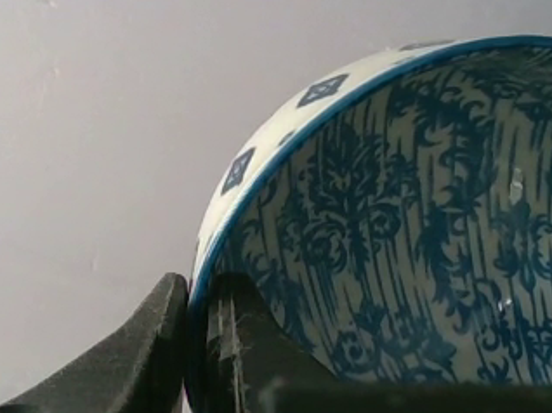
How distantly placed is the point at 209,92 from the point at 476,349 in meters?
0.219

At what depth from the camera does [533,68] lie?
156 mm

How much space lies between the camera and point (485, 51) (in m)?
0.143

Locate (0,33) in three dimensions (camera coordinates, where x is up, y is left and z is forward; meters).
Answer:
(0.090, 0.143, 0.347)

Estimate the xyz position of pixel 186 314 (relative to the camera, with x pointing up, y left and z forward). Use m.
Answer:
(-0.021, 0.017, 0.131)

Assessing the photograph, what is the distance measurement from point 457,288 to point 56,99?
26.7cm

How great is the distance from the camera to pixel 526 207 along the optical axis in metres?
0.181

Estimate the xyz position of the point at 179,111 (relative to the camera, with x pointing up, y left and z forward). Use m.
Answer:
(0.052, 0.053, 0.372)

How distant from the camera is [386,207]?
0.584ft

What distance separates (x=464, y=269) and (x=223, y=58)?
0.652ft

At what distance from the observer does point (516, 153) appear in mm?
176

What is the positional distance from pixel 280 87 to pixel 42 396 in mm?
285

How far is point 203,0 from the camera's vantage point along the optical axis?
0.323m

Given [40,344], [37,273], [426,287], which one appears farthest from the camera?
[40,344]

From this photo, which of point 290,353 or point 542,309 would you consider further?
point 542,309

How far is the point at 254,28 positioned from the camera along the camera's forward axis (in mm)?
331

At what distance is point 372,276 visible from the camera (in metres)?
0.181

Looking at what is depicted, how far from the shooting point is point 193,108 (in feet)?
1.210

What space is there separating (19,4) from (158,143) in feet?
0.344

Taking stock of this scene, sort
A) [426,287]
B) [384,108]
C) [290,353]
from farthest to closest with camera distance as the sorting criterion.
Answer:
1. [426,287]
2. [384,108]
3. [290,353]

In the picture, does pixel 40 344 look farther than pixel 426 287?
Yes

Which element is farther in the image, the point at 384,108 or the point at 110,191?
the point at 110,191
